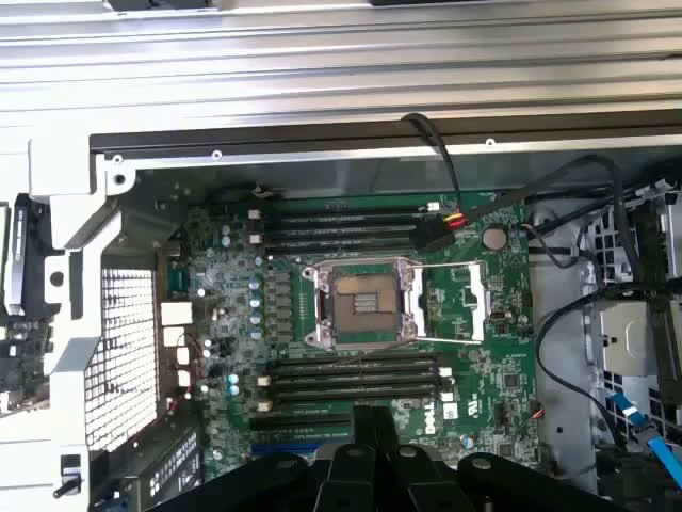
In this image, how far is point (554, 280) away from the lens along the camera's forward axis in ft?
1.196

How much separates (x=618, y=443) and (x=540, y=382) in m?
0.069

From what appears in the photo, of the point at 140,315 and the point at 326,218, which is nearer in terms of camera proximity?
the point at 140,315

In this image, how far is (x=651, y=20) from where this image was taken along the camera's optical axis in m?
0.381

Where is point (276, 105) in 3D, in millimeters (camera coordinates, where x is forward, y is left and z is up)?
(385, 58, 143)

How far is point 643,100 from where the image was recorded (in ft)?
1.232

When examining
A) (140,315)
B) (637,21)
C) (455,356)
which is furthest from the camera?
(637,21)

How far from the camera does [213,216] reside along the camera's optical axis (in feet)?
1.190

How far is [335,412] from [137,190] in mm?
233

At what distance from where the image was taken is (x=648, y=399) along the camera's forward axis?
0.300 metres

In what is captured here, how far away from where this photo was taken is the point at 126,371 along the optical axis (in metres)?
0.278

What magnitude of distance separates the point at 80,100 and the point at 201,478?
1.170 feet

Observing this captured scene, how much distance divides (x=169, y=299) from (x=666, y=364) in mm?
367

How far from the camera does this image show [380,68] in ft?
1.266

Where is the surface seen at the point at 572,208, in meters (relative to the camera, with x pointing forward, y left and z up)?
(0.363, -0.203, 0.046)

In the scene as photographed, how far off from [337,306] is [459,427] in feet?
0.481

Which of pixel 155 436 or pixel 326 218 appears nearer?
pixel 155 436

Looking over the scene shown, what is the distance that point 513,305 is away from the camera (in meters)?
0.359

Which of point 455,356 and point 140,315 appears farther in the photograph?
point 455,356

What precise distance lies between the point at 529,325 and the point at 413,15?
0.301m

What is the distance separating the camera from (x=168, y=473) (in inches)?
11.22

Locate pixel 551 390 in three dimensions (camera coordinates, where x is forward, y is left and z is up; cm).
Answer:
(36.1, -18.3, -11.3)

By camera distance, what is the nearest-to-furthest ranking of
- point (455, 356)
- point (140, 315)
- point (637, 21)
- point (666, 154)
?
point (666, 154), point (140, 315), point (455, 356), point (637, 21)
